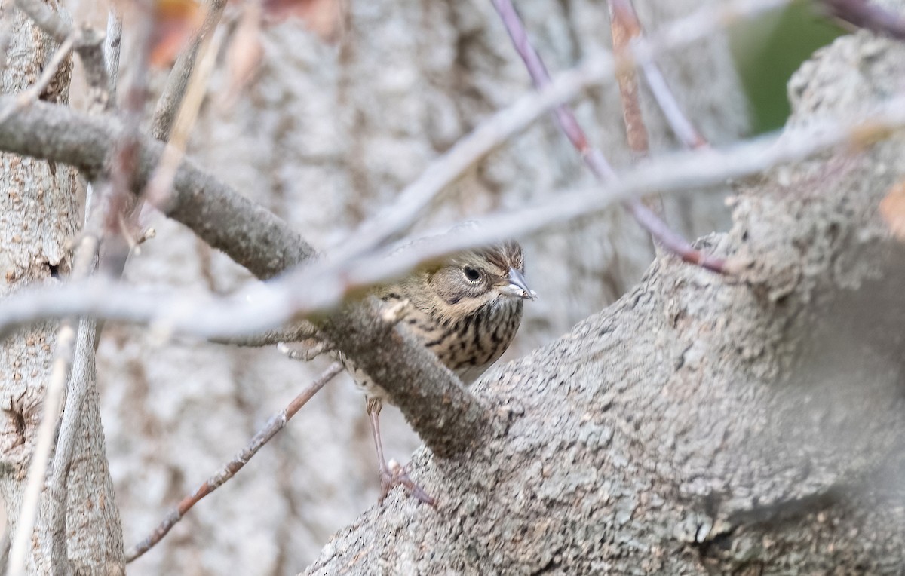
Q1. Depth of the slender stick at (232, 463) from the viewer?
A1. The depth is 46.7 centimetres.

